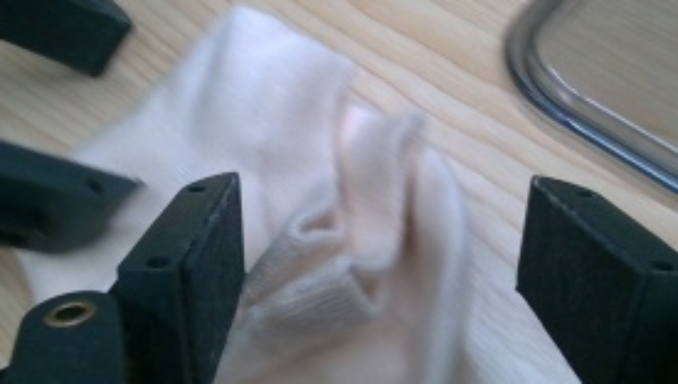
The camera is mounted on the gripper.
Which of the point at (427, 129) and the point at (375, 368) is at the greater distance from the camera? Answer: The point at (427, 129)
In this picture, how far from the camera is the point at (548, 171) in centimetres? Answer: 14.7 cm
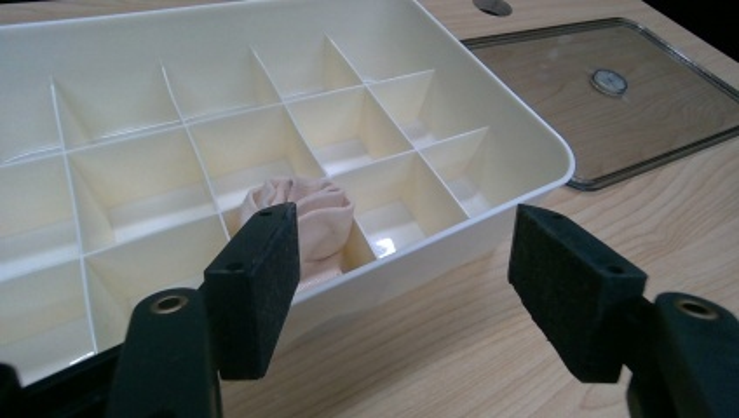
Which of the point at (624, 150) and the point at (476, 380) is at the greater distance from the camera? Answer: The point at (624, 150)
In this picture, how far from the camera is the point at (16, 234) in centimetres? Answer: 20.5 cm
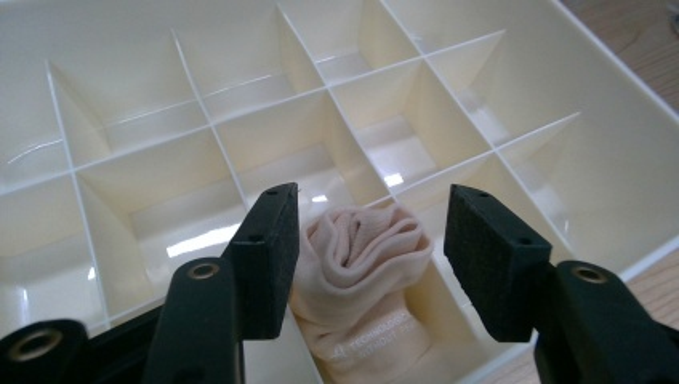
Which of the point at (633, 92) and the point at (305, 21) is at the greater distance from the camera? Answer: The point at (305, 21)
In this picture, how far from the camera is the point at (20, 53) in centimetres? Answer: 15.3 cm
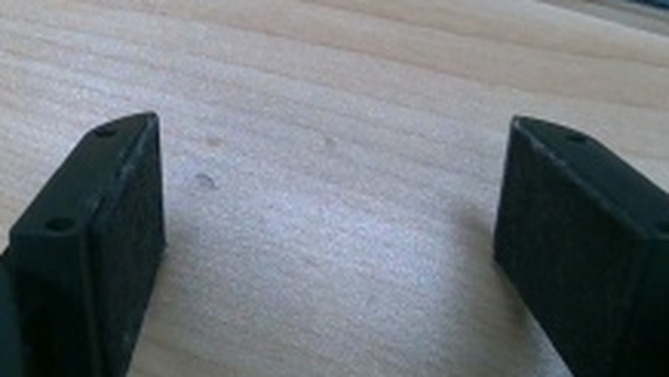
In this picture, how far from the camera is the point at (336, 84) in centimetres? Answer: 12.0 cm
